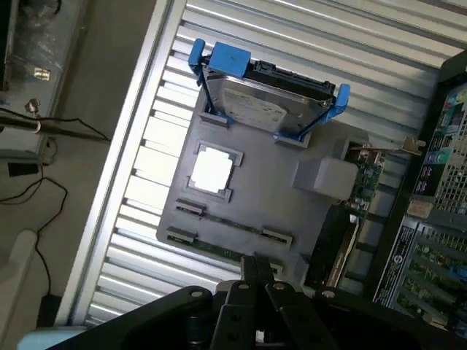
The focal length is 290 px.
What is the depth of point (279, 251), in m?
0.35
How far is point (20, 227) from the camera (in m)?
1.30
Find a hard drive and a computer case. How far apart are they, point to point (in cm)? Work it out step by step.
Hard drive: pixel (252, 110), depth ≈ 27.3 cm
Computer case: pixel (438, 240), depth ≈ 30.2 cm
Gap across the image ≈ 24.0 cm
Depth gap = 30.2 − 27.3 = 2.9 cm
Total distance = √(gap across the image² + depth gap²) = √(24.0² + 2.9²) = 24.2 cm
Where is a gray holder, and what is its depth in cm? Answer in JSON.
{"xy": [256, 197], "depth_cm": 35.5}
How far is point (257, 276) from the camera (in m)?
0.12
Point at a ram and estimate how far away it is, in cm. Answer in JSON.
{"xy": [214, 250], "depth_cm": 34.4}
